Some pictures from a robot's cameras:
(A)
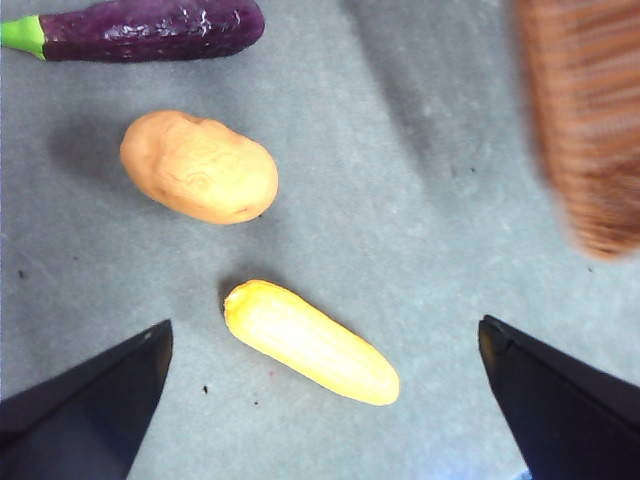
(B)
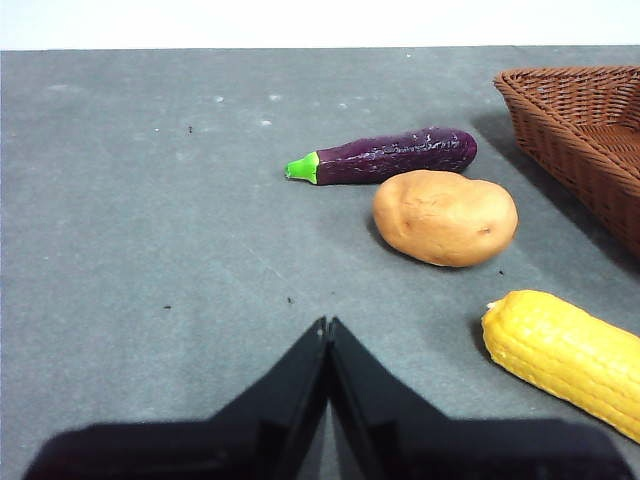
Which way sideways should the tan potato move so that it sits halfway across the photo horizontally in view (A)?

right

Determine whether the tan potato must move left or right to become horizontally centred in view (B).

left

